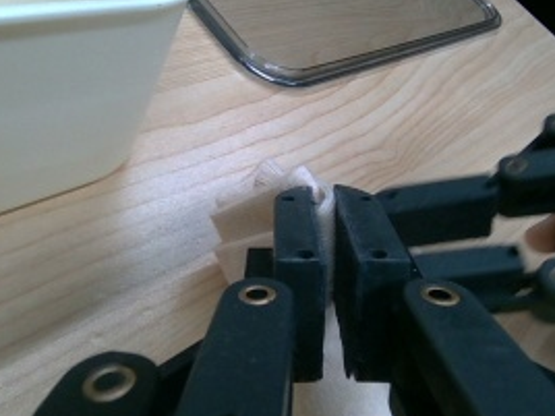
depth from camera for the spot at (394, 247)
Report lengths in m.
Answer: Looks like 0.080 m.
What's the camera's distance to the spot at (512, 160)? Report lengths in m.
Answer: The spot at (512, 160) sits about 0.134 m away.
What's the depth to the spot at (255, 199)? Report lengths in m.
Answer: About 0.122 m.
